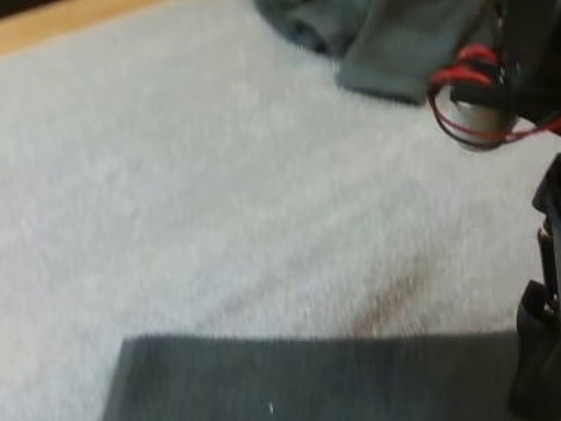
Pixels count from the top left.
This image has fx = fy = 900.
Taking depth into account, the spot at (510, 285) and the spot at (43, 291) are 27.6 centimetres apart.
Of the two, the spot at (202, 121) and the spot at (498, 352), the farther is the spot at (202, 121).
The segment joining the spot at (225, 37) and the spot at (202, 121) has a length of 11.5 centimetres.
Looking at the spot at (328, 318) and the spot at (83, 146), the camera sits closer to the spot at (328, 318).
The z-distance from the camera to the spot at (225, 37) is 73.2 centimetres.
